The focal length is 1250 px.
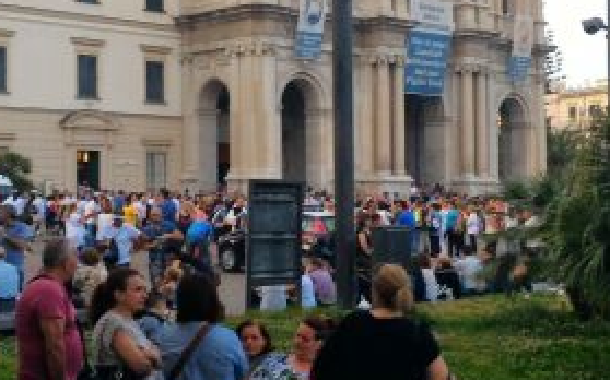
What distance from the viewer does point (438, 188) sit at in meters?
47.9

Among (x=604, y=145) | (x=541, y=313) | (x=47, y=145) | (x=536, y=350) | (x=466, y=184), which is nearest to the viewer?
(x=604, y=145)

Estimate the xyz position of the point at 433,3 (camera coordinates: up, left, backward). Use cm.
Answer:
(782, -539, -5234)

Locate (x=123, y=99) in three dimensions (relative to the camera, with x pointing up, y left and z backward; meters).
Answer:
(3.53, 7.06, -48.30)

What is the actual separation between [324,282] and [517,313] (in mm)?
2950

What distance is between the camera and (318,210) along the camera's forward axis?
99.5 feet

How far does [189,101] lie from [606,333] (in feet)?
119

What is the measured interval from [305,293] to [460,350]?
4.52 metres

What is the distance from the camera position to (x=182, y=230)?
976 inches

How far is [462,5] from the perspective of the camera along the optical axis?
55.8 meters

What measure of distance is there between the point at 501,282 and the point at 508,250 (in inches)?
45.0

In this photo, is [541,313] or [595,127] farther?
[541,313]

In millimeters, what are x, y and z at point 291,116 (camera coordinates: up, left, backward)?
(3166, 571, -53945)

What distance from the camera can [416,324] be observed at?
6.08 m

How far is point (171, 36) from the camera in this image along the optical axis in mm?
49903

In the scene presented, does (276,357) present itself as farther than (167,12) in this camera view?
No

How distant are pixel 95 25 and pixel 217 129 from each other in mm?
6984

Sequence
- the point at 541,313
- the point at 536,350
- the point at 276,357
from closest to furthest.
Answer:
the point at 276,357 → the point at 536,350 → the point at 541,313

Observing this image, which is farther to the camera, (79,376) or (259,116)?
(259,116)

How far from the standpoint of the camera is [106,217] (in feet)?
79.2

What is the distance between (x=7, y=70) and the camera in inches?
1756

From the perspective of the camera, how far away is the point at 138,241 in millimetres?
23564

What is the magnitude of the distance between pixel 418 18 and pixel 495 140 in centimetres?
798
